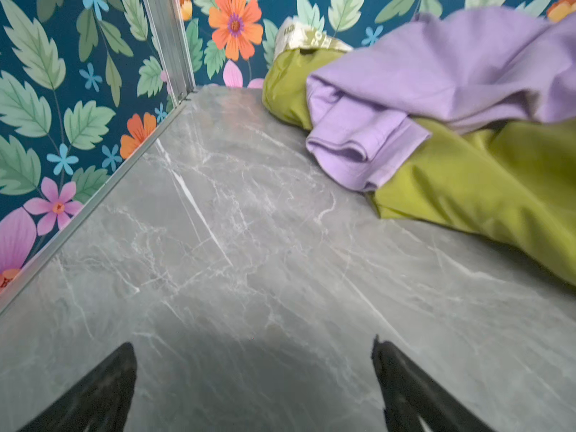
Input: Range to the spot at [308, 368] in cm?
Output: 14.4 centimetres.
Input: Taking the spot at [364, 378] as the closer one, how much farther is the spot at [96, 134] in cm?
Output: 14.4 centimetres.
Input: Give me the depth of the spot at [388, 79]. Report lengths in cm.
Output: 24.0 centimetres.
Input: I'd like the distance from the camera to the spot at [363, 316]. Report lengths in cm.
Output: 16.7 centimetres.
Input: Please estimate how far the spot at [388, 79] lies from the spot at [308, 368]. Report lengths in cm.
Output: 23.9 centimetres.
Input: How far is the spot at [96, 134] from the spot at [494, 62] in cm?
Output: 44.4 centimetres.
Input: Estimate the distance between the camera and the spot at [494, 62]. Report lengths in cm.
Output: 25.1 centimetres.
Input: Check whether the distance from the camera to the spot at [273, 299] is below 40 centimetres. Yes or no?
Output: Yes.
